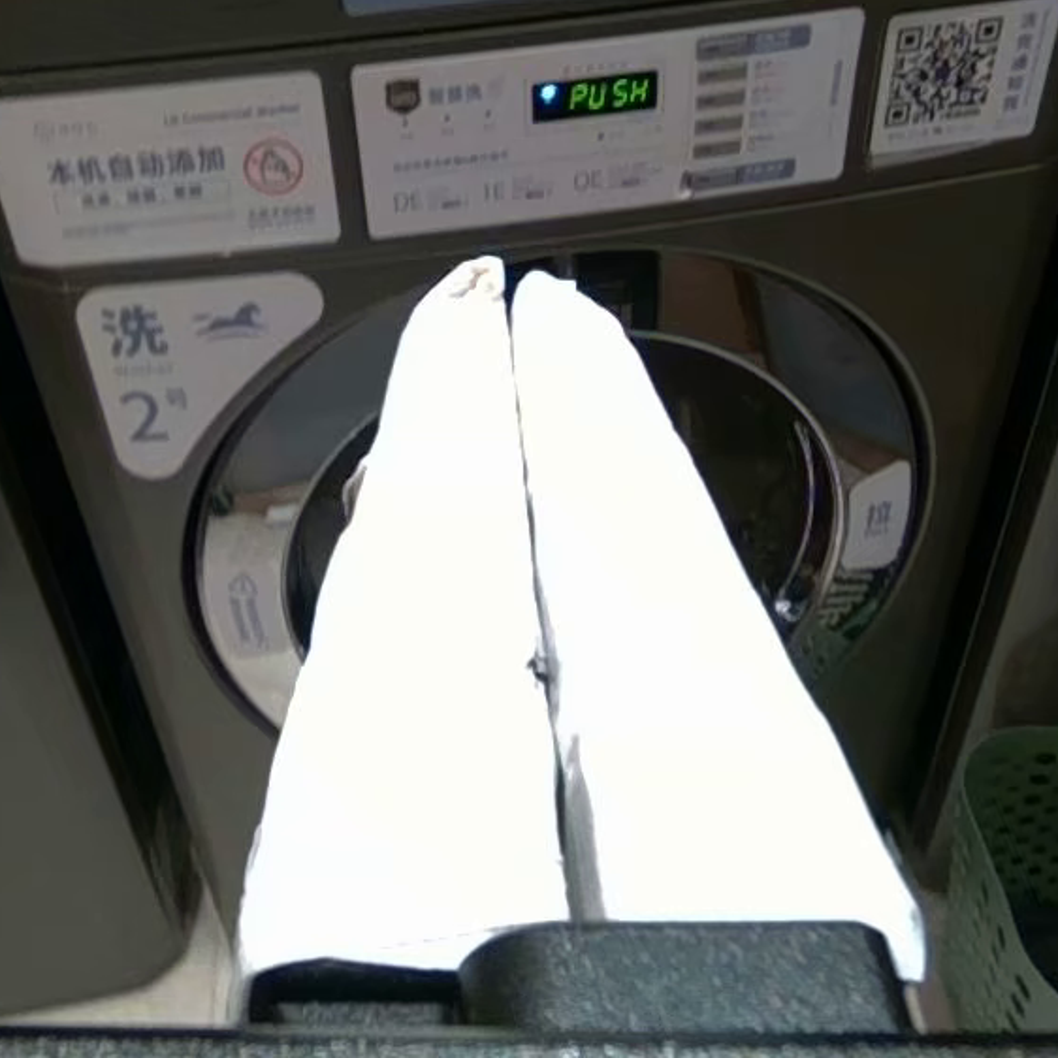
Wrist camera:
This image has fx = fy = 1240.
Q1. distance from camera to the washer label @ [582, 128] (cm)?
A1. 68.5 cm.

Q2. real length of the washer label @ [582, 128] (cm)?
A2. 27.7 cm.

